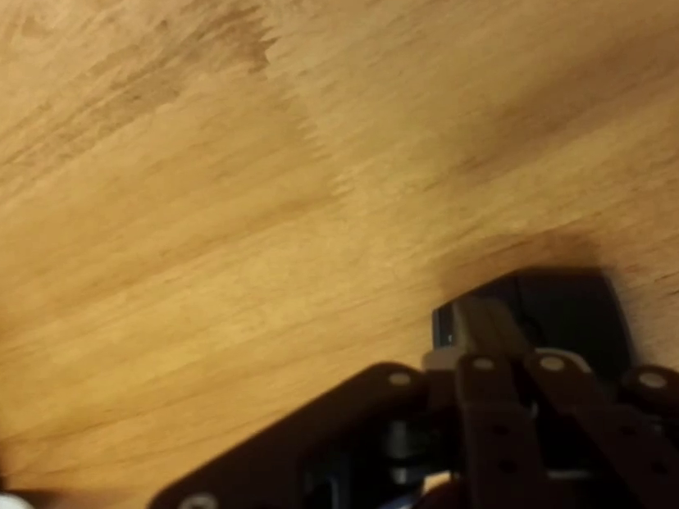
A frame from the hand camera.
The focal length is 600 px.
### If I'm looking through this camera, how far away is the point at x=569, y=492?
9.0 centimetres

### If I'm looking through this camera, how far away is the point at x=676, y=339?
18.5 centimetres

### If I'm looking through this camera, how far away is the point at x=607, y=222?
17.5 centimetres

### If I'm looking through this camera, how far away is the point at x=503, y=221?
18.1 centimetres

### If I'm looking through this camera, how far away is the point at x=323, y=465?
9.7 centimetres

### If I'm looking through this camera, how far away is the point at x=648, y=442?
9.2 centimetres

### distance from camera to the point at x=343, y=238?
19.4 centimetres

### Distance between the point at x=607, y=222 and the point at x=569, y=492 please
10.7 centimetres

